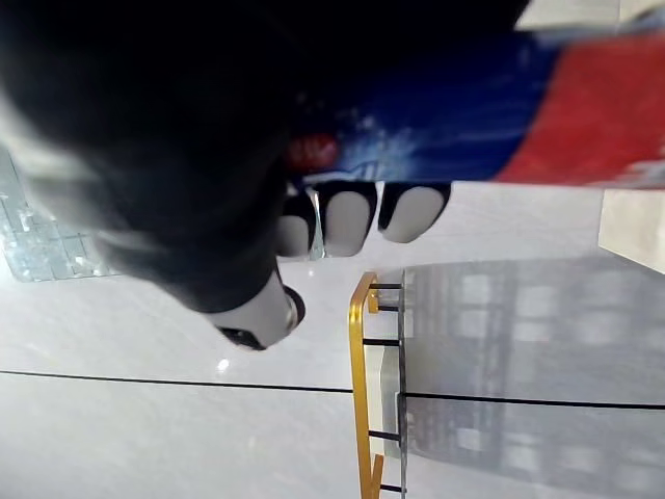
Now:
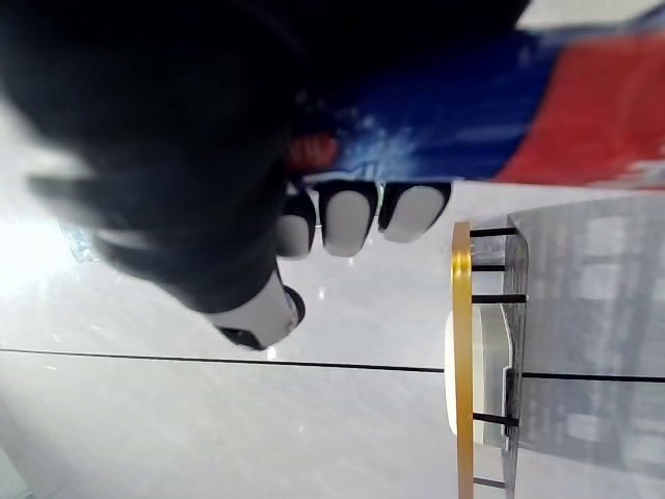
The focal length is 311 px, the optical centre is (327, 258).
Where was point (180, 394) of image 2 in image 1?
[119, 414]
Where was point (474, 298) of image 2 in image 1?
[364, 341]
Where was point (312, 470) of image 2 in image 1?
[247, 484]
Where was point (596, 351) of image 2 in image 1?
[474, 378]
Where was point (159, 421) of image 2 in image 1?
[96, 441]
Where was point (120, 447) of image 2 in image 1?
[53, 467]
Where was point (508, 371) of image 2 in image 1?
[398, 396]
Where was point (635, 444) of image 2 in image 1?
[509, 453]
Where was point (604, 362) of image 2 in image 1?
[480, 386]
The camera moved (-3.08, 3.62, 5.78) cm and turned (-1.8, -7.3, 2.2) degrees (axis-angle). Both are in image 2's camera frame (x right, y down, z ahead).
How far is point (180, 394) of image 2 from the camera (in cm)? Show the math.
In image 1: (119, 414)
Lens distortion: small
Without the rotation = (119, 414) rotated by (1.8, 7.3, -2.2) degrees = (180, 398)
Parallax in y = 398 − 394 = 4 px, too small to triangulate
Estimated depth ≈ 57.6 cm
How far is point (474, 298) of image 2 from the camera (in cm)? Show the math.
In image 1: (364, 341)
Lens distortion: small
Without the rotation = (364, 341) rotated by (1.8, 7.3, -2.2) degrees = (408, 330)
Parallax in x = 408 − 474 = -66 px
Pixels from centre = 408 − 327 = 81 px
Depth = (focal length × move right − pixels from centre × move ahead) ÷ parallax = (311 × (-3.08) − 81 × 5.78) ÷ (-66) = (-957.88 − 468.18) ÷ (-66) = -1426.06 ÷ (-66) = 21.6 cm
